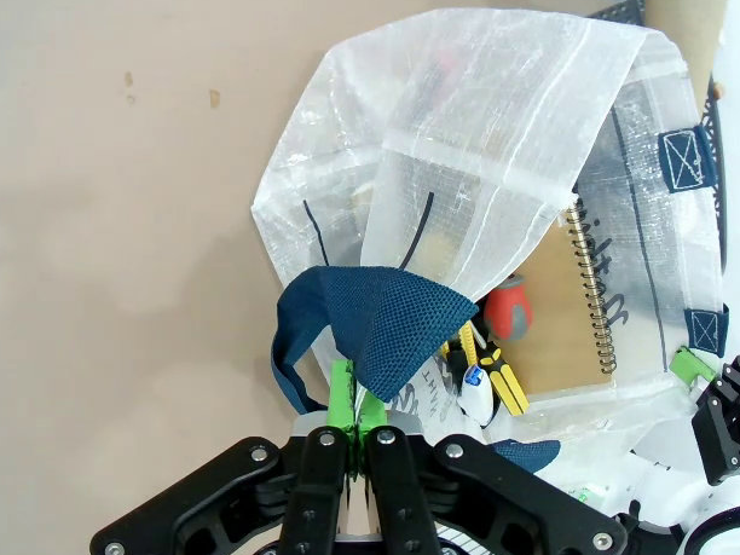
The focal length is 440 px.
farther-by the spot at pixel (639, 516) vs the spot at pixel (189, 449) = 0.305 meters
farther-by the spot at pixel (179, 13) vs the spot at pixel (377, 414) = 0.108 meters
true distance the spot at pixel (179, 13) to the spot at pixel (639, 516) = 0.898 meters
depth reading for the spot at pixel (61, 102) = 0.208 meters
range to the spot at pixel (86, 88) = 0.215 meters
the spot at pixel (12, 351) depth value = 0.206 meters
